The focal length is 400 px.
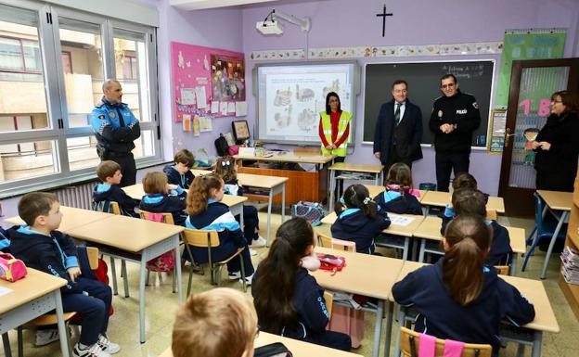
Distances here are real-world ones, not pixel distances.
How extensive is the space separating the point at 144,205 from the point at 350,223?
1710 millimetres

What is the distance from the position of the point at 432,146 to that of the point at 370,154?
0.92m

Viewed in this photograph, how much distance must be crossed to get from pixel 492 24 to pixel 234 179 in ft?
12.8

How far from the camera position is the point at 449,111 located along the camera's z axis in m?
4.66

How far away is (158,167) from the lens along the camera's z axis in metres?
5.29

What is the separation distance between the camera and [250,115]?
6.92 metres

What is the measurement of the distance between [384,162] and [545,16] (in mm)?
2634

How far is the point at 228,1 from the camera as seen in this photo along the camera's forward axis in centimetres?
491

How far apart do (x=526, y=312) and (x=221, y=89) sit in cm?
539

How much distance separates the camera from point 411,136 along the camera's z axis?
5012 millimetres

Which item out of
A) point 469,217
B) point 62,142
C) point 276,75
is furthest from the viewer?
point 276,75

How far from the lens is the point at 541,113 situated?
5.08 meters

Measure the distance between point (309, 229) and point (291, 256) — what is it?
16 cm

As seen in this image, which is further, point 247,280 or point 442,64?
point 442,64

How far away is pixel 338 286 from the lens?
6.40 ft

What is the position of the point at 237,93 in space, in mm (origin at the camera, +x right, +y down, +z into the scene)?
(-872, -1419, 6605)

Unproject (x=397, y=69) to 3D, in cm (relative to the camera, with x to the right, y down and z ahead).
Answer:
(155, -157, 571)

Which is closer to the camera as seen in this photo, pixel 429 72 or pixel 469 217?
pixel 469 217

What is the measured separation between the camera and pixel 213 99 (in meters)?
6.07

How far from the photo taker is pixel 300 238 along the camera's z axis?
171cm

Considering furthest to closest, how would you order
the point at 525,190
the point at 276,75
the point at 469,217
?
the point at 276,75 → the point at 525,190 → the point at 469,217

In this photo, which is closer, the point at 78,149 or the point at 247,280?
the point at 247,280

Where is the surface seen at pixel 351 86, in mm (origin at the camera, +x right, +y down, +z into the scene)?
(935, -1392, 6020)
